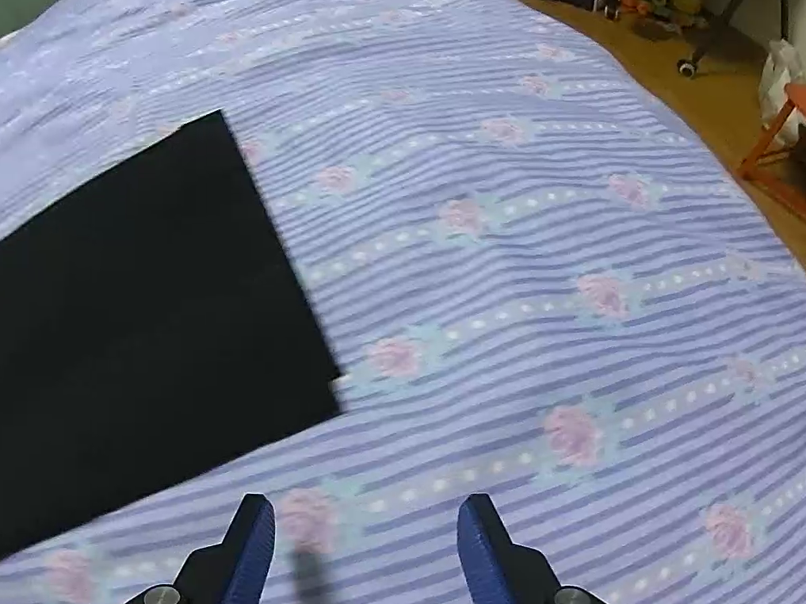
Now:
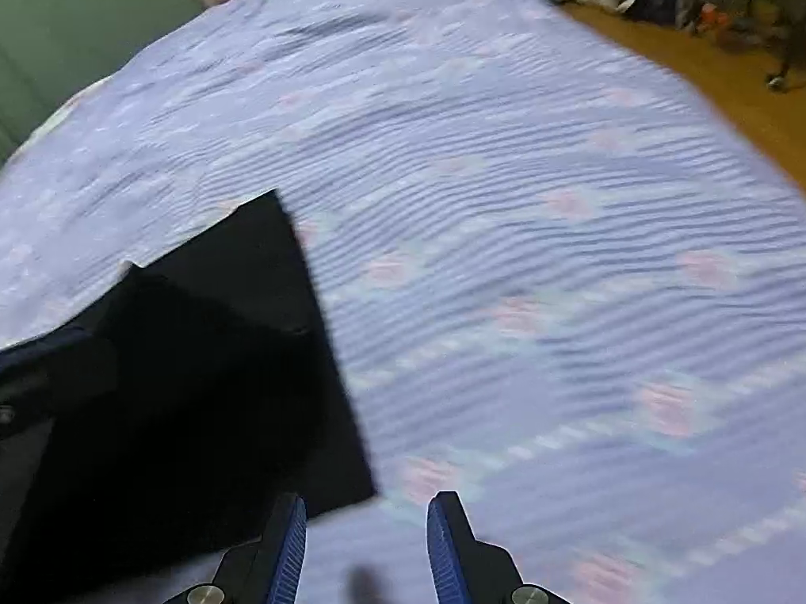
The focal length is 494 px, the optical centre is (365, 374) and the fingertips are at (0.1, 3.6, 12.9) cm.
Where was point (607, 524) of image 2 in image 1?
[561, 380]
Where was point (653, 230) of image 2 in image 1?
[581, 156]
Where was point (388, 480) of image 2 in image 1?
[350, 359]
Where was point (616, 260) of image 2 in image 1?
[550, 176]
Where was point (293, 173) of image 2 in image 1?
[234, 100]
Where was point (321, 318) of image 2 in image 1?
[270, 222]
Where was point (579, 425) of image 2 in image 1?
[526, 302]
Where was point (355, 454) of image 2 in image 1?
[315, 341]
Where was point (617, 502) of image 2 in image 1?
[568, 363]
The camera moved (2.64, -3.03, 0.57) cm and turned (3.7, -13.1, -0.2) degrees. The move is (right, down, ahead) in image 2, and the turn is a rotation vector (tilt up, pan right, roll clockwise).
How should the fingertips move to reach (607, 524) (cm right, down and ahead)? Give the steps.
Same point in image 1: (561, 380)
Lens distortion: too large to triangulate
Estimated depth ≈ 12.6 cm
Right of the camera ≈ 7.0 cm
Down from the camera ≈ 4.3 cm
From the fingertips = (right, down, depth) - fingertips = (7.0, 4.3, 12.6) - (0.1, 3.6, 12.9) = (6.9, 0.7, -0.3) cm
Is that point where the fingertips would close? no
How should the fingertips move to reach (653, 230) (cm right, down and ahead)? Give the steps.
Same point in image 1: (581, 156)
Lens distortion: too large to triangulate
Estimated depth ≈ 17.3 cm
Right of the camera ≈ 12.0 cm
Down from the camera ≈ -6.0 cm
From the fingertips = (right, down, depth) - fingertips = (12.0, -6.0, 17.3) - (0.1, 3.6, 12.9) = (11.9, -9.6, 4.4) cm
Is that point where the fingertips would close? no
